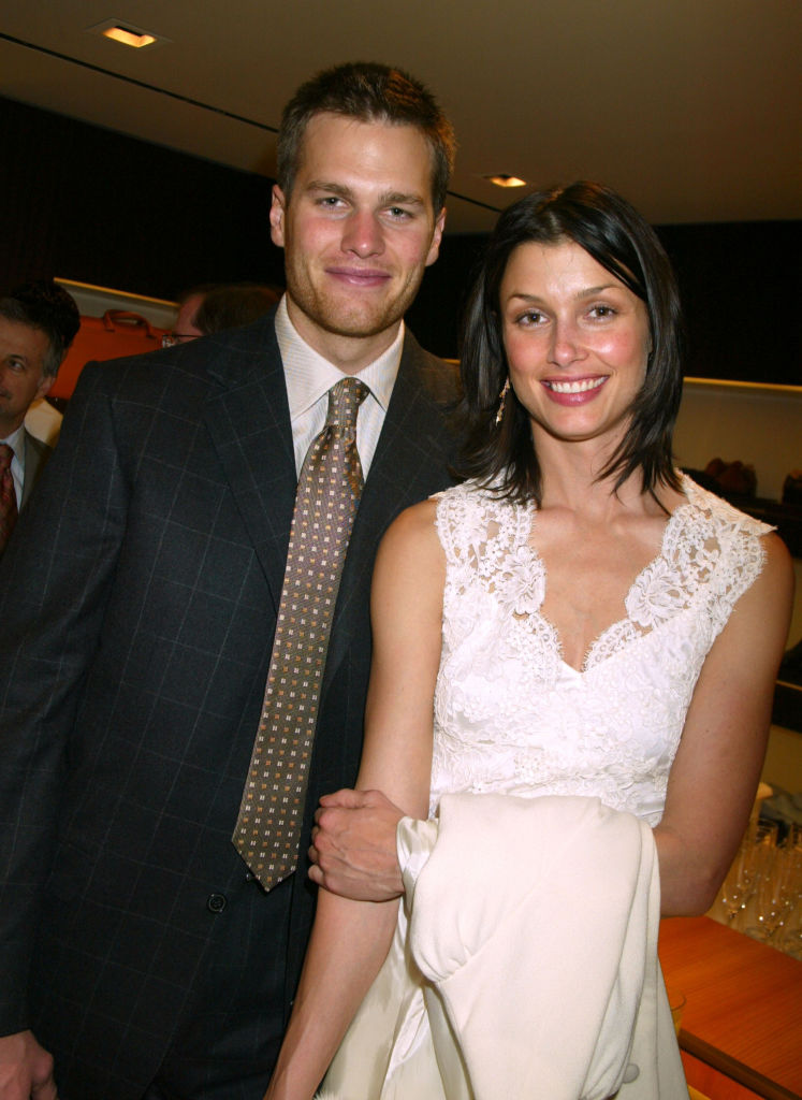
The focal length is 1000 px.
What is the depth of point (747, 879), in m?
2.473
